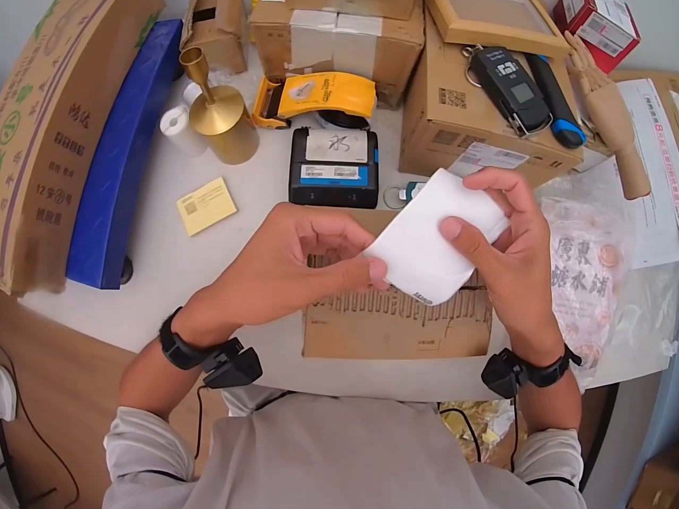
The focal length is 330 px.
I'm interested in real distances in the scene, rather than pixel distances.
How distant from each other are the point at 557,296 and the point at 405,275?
1.060 feet

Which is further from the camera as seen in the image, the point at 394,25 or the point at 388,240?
the point at 394,25

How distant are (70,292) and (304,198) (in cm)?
40.5

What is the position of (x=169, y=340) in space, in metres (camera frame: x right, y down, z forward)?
(-0.145, 0.077, 0.247)

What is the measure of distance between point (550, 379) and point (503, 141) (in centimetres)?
24.9

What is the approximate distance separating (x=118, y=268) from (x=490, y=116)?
468 mm

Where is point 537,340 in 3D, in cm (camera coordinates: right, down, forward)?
(16.8, 7.6, 23.4)

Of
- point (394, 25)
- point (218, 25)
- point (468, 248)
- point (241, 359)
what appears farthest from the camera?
point (218, 25)

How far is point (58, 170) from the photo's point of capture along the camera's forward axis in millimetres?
259

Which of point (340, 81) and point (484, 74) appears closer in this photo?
point (484, 74)

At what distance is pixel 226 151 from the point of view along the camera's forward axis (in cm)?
40.7

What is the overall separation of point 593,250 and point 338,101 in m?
0.431

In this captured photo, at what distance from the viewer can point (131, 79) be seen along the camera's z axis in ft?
1.087

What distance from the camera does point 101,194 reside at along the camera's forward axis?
31.8 centimetres

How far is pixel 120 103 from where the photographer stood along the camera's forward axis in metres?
0.327

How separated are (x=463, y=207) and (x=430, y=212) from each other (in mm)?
30

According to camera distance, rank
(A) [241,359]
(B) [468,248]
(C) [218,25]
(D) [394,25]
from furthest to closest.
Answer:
1. (C) [218,25]
2. (D) [394,25]
3. (A) [241,359]
4. (B) [468,248]

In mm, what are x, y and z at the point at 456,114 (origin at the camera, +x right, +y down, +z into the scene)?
(117, -136, 287)

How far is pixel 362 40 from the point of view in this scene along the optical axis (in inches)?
12.01

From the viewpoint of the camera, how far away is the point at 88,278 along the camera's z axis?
0.311m

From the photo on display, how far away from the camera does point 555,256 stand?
0.407 meters

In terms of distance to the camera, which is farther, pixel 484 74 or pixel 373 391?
pixel 373 391

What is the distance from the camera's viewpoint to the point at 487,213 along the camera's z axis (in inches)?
9.49
